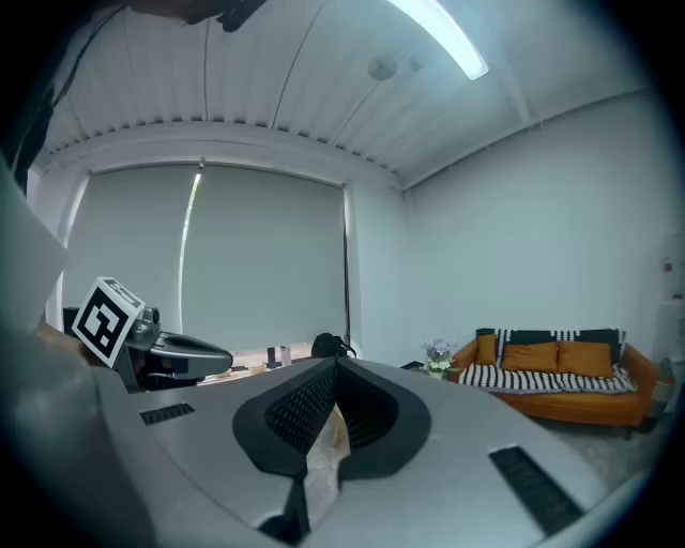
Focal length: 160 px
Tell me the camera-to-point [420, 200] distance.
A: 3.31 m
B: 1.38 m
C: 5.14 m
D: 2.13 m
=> D
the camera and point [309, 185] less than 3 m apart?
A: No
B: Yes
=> B
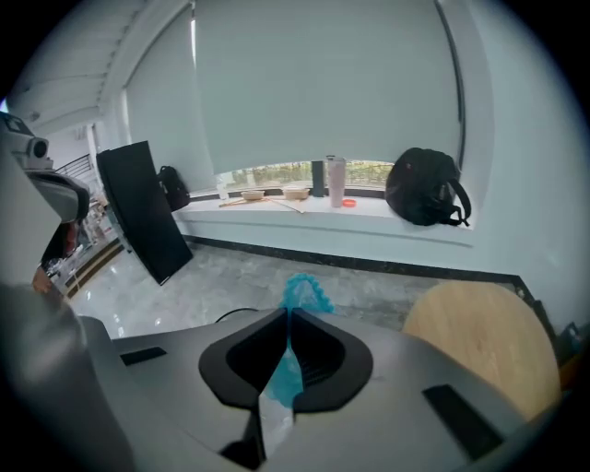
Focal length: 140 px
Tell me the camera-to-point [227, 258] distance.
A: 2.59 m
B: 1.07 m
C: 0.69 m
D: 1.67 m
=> B
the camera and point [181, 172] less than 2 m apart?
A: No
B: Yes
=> B
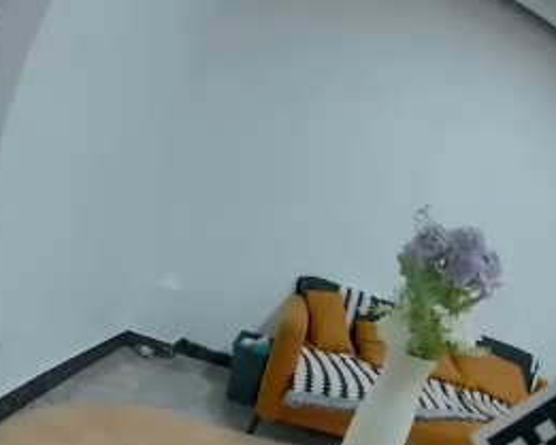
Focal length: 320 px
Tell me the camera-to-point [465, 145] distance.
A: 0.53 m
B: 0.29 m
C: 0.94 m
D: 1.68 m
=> D
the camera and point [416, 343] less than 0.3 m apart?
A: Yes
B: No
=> B
